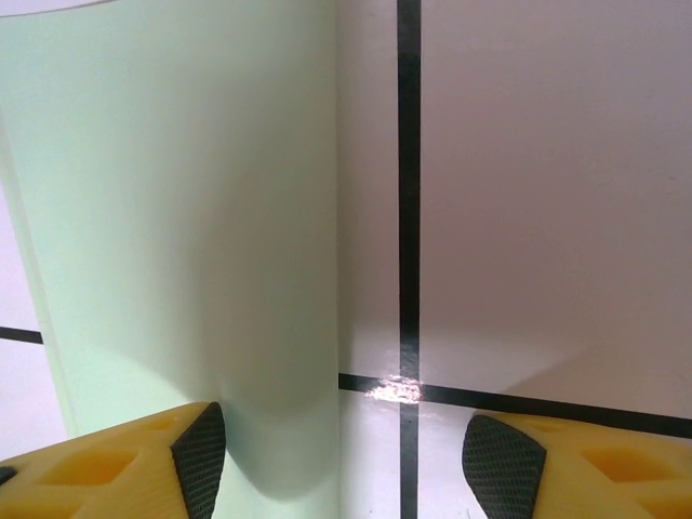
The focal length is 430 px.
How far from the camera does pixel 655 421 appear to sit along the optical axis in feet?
0.232

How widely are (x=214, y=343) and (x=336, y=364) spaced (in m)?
0.028

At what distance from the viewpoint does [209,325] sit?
9.3 cm

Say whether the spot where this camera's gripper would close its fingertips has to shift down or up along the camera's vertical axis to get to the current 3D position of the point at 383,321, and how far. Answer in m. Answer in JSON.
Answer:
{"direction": "up", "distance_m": 0.024}

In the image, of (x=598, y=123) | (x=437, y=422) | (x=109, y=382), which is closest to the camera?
(x=598, y=123)

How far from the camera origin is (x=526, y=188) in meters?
0.066

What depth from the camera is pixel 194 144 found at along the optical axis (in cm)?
8.0

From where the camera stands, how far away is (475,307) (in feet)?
0.243

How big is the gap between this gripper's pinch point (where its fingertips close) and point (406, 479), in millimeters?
16

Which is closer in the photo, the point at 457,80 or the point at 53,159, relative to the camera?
the point at 457,80

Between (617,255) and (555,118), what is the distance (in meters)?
0.023

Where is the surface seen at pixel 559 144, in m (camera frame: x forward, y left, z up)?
(0.063, -0.032, 0.018)

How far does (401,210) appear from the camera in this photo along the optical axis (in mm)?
73

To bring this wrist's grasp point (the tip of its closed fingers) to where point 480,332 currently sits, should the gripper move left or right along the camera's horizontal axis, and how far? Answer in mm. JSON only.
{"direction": "right", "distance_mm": 22}

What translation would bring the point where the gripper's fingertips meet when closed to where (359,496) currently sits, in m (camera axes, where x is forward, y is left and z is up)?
(0.002, -0.001, -0.018)

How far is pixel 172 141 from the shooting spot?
0.081 meters

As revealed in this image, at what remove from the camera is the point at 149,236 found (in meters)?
0.090

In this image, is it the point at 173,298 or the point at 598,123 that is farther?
the point at 173,298

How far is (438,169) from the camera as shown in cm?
6.9

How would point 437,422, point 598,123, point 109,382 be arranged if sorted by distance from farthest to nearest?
point 109,382 > point 437,422 > point 598,123

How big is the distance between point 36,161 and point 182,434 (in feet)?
0.223

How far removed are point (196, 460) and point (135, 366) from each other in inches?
1.37

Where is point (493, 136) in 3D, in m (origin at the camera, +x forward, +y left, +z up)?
(0.065, -0.023, 0.019)

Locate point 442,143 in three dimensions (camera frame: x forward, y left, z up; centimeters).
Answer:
(6.7, -1.5, 1.9)

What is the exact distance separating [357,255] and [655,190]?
0.047 m

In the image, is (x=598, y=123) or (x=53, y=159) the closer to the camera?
(x=598, y=123)

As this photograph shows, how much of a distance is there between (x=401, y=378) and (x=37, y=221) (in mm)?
90
